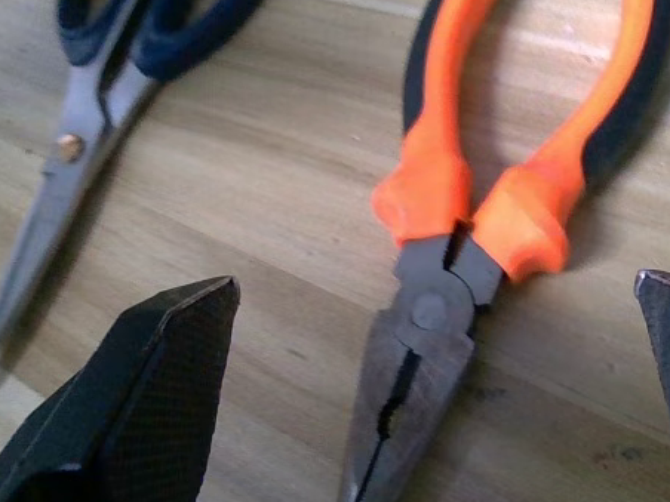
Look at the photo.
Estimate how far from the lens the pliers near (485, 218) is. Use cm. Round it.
12
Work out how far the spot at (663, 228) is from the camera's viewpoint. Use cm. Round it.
12
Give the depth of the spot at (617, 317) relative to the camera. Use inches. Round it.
4
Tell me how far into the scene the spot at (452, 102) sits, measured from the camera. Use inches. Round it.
5
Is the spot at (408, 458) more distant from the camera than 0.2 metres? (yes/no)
no
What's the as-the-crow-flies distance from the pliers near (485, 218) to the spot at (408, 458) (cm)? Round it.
5
